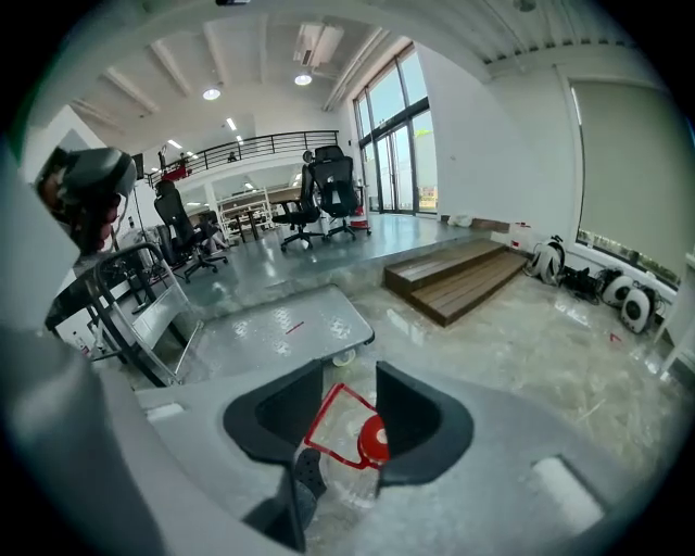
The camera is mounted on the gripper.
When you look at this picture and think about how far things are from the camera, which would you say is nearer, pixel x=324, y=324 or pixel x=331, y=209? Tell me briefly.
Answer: In the depth comparison of pixel x=324, y=324 and pixel x=331, y=209, the closer one is pixel x=324, y=324.
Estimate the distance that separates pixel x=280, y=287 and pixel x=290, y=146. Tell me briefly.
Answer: Measured point to point, pixel x=280, y=287 and pixel x=290, y=146 are 640 centimetres apart.
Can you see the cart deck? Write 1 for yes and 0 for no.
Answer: 1
